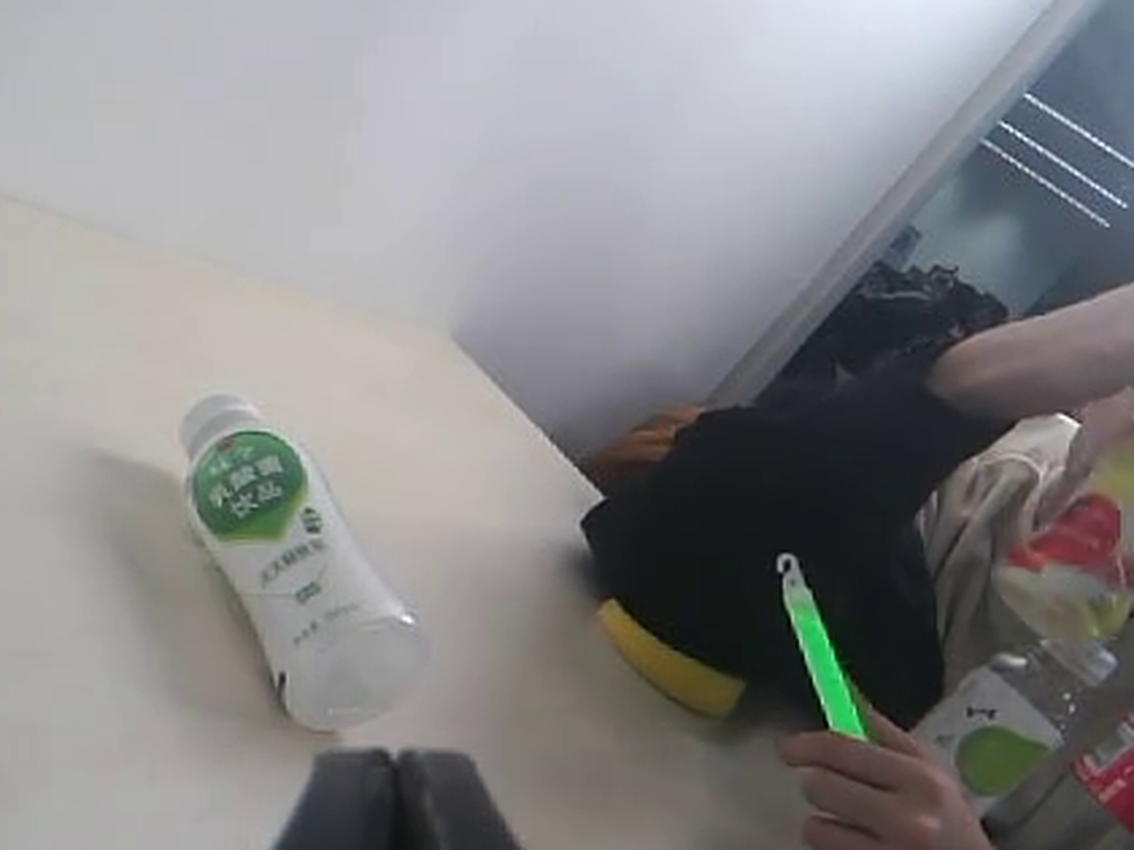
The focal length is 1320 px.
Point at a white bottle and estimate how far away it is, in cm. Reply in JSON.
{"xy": [346, 648], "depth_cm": 52.5}
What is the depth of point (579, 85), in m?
1.067
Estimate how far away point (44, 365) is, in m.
0.663
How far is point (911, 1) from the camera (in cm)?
126.4
